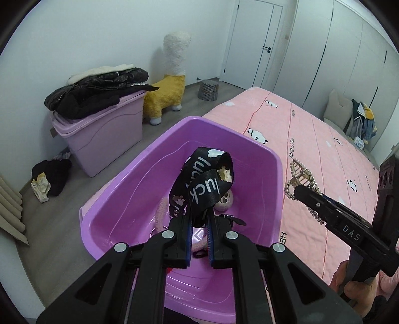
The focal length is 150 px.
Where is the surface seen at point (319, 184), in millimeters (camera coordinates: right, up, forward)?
(566, -86, 559)

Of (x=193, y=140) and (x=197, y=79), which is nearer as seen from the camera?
(x=193, y=140)

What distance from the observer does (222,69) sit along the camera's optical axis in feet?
8.707

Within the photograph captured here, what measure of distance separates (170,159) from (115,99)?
0.702m

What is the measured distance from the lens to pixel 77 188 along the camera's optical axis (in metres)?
0.845

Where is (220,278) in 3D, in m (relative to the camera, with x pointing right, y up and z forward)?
(0.043, -0.228, 0.250)

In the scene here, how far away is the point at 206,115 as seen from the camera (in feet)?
2.530

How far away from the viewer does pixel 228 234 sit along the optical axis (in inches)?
3.09

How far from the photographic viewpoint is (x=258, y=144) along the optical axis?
0.340 m

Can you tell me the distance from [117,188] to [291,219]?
1.662 ft

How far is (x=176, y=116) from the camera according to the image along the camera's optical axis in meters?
1.590

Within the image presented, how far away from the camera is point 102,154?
35.75 inches

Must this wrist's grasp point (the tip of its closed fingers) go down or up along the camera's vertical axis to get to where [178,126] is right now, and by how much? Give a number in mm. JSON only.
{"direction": "up", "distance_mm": 122}

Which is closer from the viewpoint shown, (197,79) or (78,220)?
(78,220)

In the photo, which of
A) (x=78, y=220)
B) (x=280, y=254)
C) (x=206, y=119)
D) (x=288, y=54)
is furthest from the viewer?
(x=288, y=54)

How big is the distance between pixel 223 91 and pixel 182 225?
8.799 feet

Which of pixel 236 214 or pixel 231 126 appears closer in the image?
pixel 236 214

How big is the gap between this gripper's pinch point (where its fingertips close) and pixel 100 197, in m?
0.145

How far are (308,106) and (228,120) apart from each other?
6.163 ft

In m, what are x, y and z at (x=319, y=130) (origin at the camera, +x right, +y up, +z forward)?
(1.044, 0.322, 1.000)

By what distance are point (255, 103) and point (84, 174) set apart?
4.552 feet

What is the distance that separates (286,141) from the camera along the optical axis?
725mm

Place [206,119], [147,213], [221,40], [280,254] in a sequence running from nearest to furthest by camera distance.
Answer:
[280,254], [147,213], [206,119], [221,40]

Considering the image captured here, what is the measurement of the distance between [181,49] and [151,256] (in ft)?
5.320

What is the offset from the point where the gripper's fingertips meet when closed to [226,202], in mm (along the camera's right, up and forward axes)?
(70, -61, 265)

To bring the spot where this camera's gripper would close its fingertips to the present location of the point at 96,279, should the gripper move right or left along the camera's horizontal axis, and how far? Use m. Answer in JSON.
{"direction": "left", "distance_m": 0.048}

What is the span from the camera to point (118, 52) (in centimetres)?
93.9
